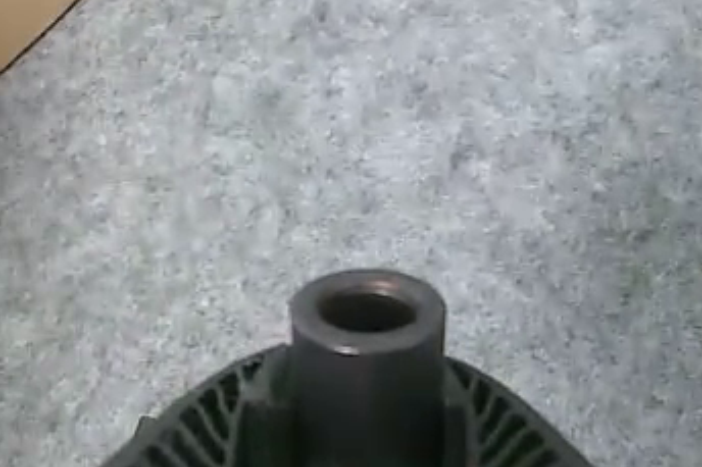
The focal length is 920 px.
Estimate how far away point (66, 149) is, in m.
0.298
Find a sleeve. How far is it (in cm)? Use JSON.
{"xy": [364, 421], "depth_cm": 11.2}
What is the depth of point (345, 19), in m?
0.284
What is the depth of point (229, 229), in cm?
26.8
